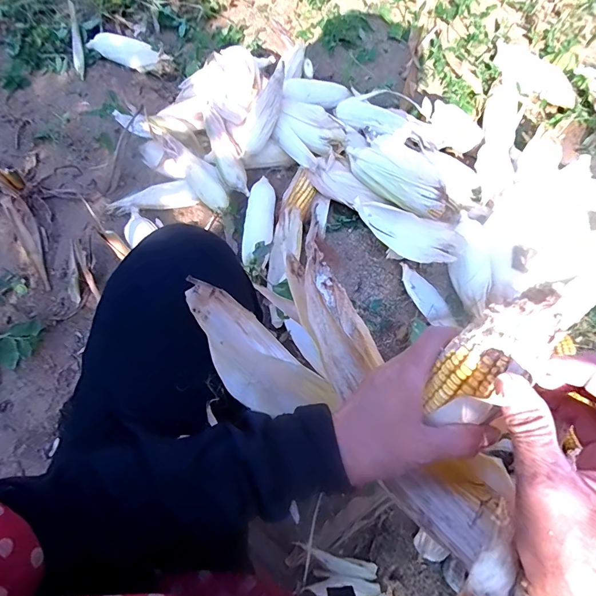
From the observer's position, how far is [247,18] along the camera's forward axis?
1.045 metres

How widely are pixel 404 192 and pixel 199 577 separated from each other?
66.5 centimetres

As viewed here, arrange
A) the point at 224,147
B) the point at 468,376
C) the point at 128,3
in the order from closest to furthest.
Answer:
the point at 468,376, the point at 224,147, the point at 128,3

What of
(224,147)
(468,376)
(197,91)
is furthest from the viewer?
(197,91)

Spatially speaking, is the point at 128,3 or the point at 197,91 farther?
the point at 128,3

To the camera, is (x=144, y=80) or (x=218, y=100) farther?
(x=144, y=80)

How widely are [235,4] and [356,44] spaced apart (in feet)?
1.171

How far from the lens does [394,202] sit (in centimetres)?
74.6

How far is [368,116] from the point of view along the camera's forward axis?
30.55 inches

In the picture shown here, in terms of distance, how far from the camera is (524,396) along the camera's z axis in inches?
7.93

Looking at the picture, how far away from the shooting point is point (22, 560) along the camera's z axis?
0.206 metres

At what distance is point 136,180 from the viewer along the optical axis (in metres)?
0.834

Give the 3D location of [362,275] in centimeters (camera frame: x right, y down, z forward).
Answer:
(13.1, -4.4, 76.4)

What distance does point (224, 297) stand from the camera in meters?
0.299

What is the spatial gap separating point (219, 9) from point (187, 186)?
2.055ft

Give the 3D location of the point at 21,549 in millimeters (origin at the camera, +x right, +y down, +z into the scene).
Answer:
(-152, 138, 209)

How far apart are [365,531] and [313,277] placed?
50.0 centimetres

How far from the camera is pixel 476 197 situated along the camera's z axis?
77.2 centimetres

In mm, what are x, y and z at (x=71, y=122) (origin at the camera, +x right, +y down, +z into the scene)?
(-516, -401, 866)

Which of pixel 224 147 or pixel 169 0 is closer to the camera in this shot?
pixel 224 147

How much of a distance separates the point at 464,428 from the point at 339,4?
47.84 inches

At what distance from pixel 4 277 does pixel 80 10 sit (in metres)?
0.772

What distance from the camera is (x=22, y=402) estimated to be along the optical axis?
668 millimetres
